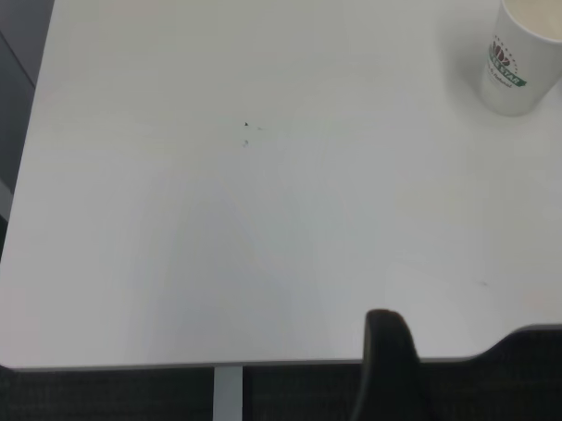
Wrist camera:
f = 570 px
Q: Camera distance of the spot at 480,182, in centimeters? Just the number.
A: 54.5
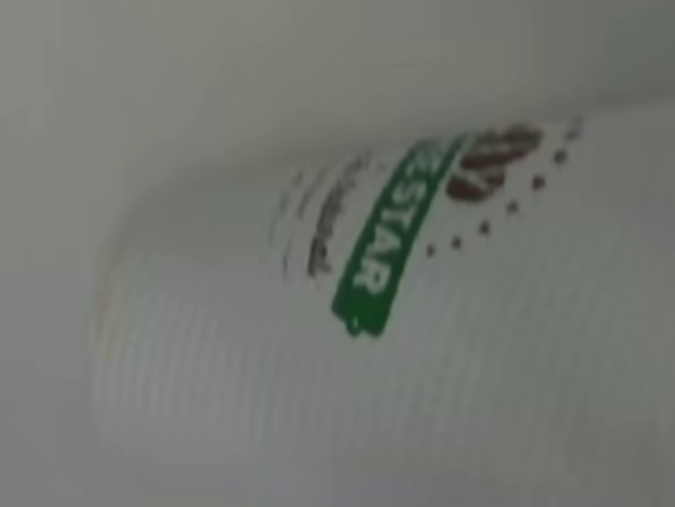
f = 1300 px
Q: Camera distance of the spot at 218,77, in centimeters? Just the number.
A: 30.2
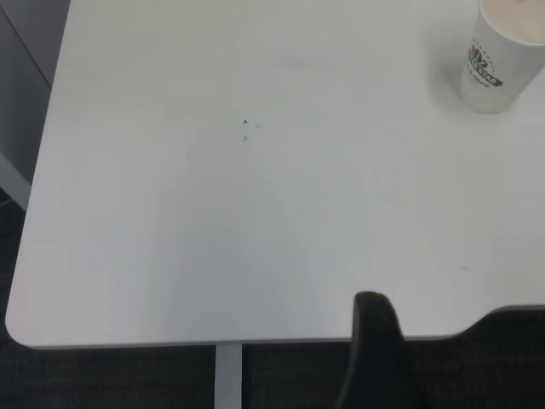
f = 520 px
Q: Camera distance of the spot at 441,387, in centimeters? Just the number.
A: 121.1
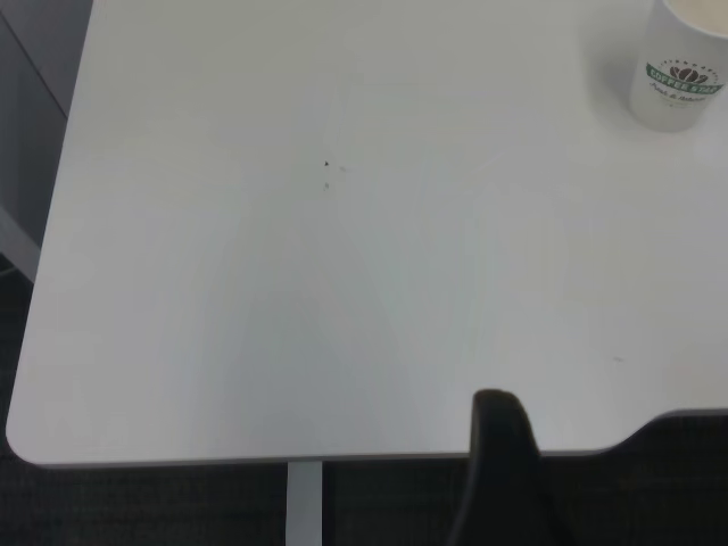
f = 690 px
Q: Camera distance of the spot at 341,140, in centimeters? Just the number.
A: 59.1
